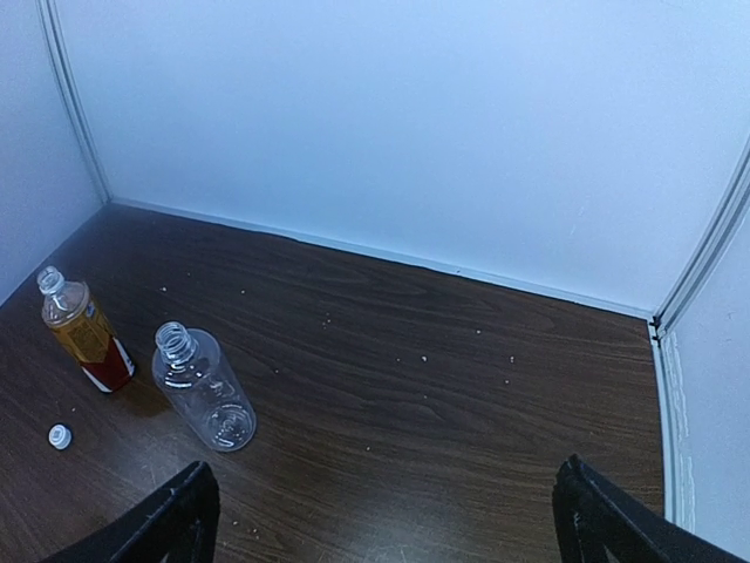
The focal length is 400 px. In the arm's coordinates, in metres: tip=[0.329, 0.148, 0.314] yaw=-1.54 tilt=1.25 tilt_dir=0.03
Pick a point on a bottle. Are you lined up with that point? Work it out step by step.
Bottle: at (72, 311)
Where the gripper would land if lowered vertically: below the picture
Gap right in the picture ~ -0.343 m
Gap up in the picture ~ 0.204 m
Picture right, in the arm's axes = (cos(yaw), sin(yaw)) = (cos(-1.54), sin(-1.54)) = (0.031, -1.000)
Picture up, in the arm's axes = (-sin(yaw), cos(yaw)) = (1.000, 0.031)
Move = gap right * picture right + gap up * picture up = -0.343 * (0.031, -1.000) + 0.204 * (1.000, 0.031) = (0.193, 0.349) m
New position = tip + move = (0.329, 0.148) + (0.193, 0.349) = (0.522, 0.497) m
Distance to move = sqrt(0.193**2 + 0.349**2) = 0.399 m
Lined up (within 0.02 m)? 0.399 >= 0.02, so no
